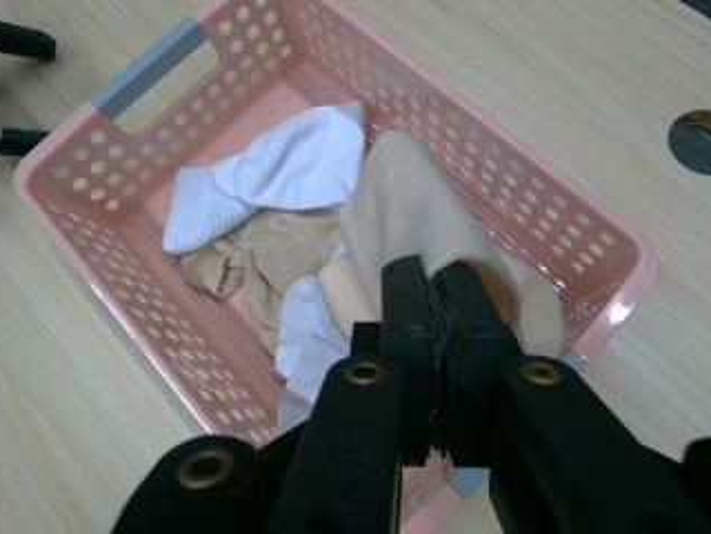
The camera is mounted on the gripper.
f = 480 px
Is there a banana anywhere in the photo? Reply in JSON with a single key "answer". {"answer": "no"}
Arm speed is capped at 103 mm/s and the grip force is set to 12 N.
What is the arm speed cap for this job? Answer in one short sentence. The arm speed is capped at 103 mm/s.
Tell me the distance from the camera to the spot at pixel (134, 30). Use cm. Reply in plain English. The spot at pixel (134, 30) has a depth from the camera of 41.4 centimeters.
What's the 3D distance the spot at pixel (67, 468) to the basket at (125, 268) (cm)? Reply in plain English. The actual distance between the spot at pixel (67, 468) and the basket at (125, 268) is close to 13.7 centimeters.
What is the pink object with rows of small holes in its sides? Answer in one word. Basket
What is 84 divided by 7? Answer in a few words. It is 12.
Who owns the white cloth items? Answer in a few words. Can't tell from the photo.
